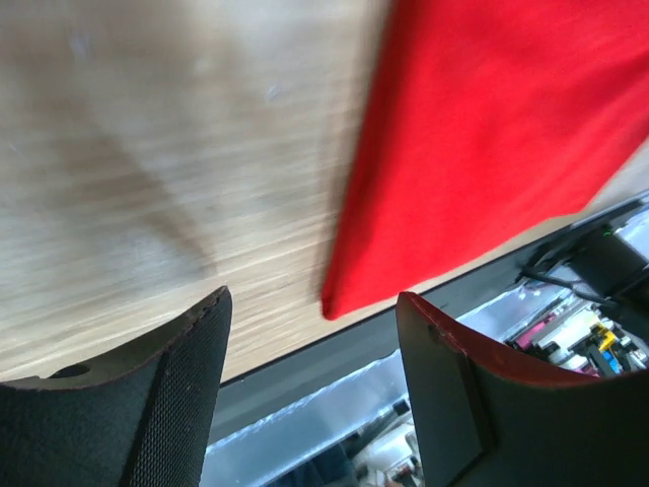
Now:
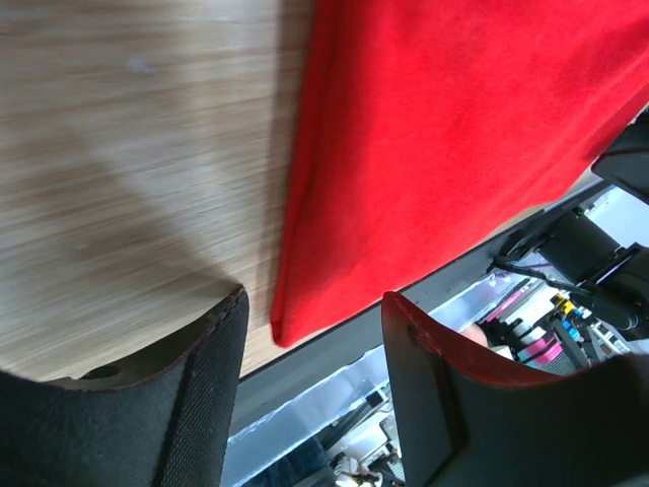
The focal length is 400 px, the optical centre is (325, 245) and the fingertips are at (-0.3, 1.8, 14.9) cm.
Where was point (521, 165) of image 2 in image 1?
[538, 173]
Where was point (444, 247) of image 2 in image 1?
[471, 242]
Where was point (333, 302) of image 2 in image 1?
[374, 282]
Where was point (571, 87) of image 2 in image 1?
[575, 110]
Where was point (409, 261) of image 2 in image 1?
[440, 253]
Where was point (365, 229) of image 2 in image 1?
[401, 220]
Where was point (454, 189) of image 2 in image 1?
[477, 191]
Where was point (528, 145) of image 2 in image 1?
[544, 155]
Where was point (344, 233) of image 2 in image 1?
[383, 222]
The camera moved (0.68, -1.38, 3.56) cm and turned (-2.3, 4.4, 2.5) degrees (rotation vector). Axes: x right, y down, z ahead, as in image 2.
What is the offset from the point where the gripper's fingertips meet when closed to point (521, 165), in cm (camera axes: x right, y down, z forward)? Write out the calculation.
Match in image 1: (538, 173)
Lens distortion: small
With the camera's turn undone = (538, 173) rotated by (2.3, -4.4, -2.5) degrees = (498, 151)
Shift in x = 498 - 521 = -23 px
Pixels from centre = 498 - 325 = 173 px
Depth = (focal length * move right - pixels from centre * move ahead) / shift = (400 * 0.68 - 173 * 3.56) / (-23) = (272 - 615.88) / (-23) = -343.88 / (-23) = 15.0 cm
Right of the camera = (x - centre x) * depth / focal length = (521 - 325) * 15.0 / 400 = 7.3 cm
Down from the camera = (y - centre y) * depth / focal length = (165 - 245) * 15.0 / 400 = -3.0 cm
Offset = (right, down, depth) - fingertips = (7.3, -3.0, 15.0) - (-0.3, 1.8, 14.9) = (7.6, -4.8, 0.1) cm
If I closed now, would that point be between the fingertips? no
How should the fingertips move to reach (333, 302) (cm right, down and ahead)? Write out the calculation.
Match in image 1: (374, 282)
Lens distortion: small
With the camera's turn undone = (374, 282) rotated by (2.3, -4.4, -2.5) degrees = (344, 264)
Shift in y = 264 - 302 = -38 px
Pixels from centre = 264 - 245 = 19 px
Depth = (focal length * move down - pixels from centre * move ahead) / shift = (400 * (-1.38) - 19 * 3.56) / (-38) = (-552 - 67.64) / (-38) = -619.64 / (-38) = 16.3 cm
Right of the camera = (x - centre x) * depth / focal length = (333 - 325) * 16.3 / 400 = 0.3 cm
Down from the camera = (y - centre y) * depth / focal length = (302 - 245) * 16.3 / 400 = 2.3 cm
Offset = (right, down, depth) - fingertips = (0.3, 2.3, 16.3) - (-0.3, 1.8, 14.9) = (0.6, 0.5, 1.4) cm
If I closed now, would that point be between the fingertips? maybe
